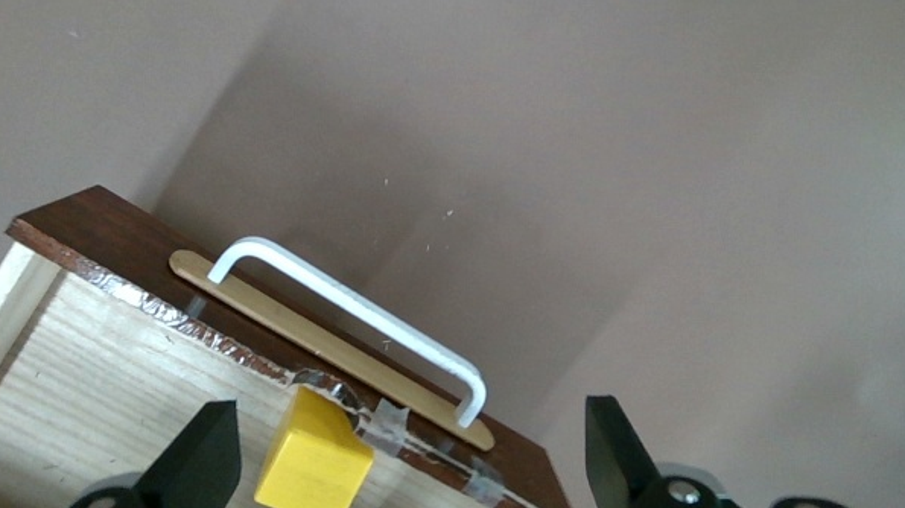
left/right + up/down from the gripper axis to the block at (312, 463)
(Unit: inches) 2.4 in to the left, then 3.8 in down.
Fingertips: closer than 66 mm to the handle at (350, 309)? No.
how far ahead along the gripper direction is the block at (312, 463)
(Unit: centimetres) 13.3 cm.
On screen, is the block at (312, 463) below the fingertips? Yes.
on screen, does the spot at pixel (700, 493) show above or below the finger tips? Below.
